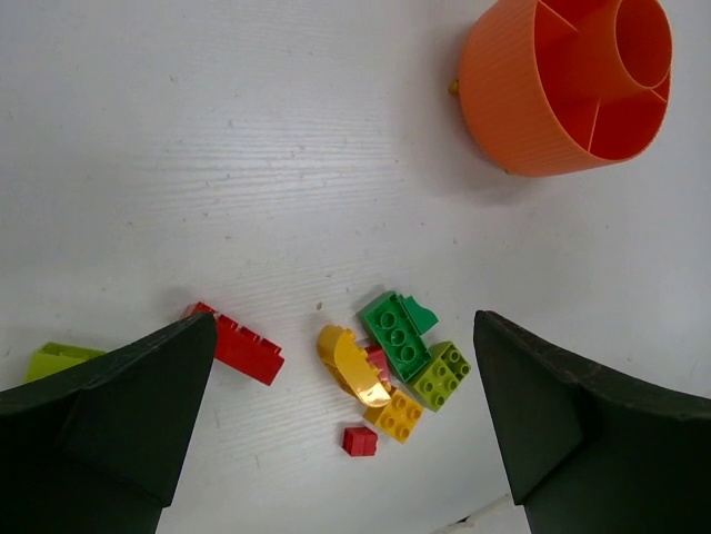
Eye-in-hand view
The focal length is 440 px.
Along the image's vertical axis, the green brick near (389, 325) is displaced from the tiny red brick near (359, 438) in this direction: up.
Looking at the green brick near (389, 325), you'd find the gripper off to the left in this shot.
